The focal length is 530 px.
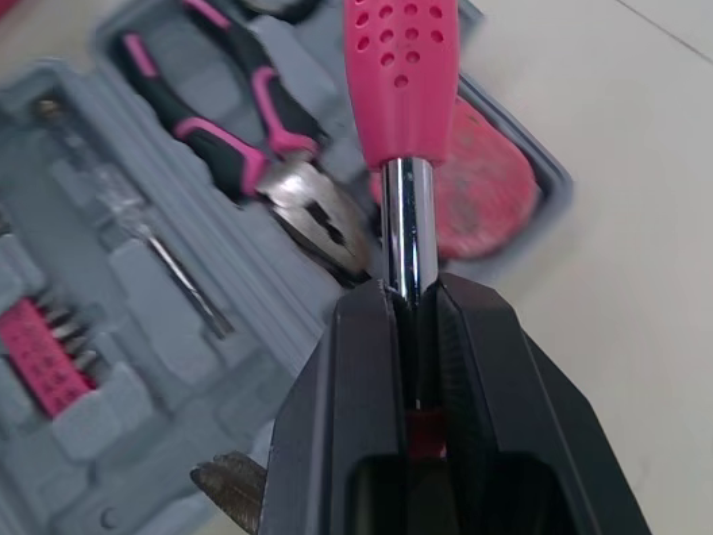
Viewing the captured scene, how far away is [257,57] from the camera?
23.1 centimetres

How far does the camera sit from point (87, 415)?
19.4 cm

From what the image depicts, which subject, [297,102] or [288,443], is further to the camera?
[297,102]

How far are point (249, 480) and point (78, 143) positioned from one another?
0.189 m

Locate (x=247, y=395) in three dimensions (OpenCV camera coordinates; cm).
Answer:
(-4.0, 4.7, 19.8)

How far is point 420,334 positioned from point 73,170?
19.1cm

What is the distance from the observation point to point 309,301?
0.205 metres

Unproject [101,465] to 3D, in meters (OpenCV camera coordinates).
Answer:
(-0.091, 0.070, 0.192)

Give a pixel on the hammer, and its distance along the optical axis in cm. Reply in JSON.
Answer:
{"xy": [396, 42], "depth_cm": 10.2}

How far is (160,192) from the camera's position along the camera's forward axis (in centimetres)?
21.3

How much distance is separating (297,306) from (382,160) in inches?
4.35

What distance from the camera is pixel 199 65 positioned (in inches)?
9.30

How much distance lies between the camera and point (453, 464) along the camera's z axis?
76mm

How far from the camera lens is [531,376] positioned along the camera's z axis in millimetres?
66

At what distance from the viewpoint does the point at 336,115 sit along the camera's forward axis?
0.228 metres

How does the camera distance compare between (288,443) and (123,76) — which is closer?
(288,443)

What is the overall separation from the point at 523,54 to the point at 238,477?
0.746 ft

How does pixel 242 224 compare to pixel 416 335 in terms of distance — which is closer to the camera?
pixel 416 335
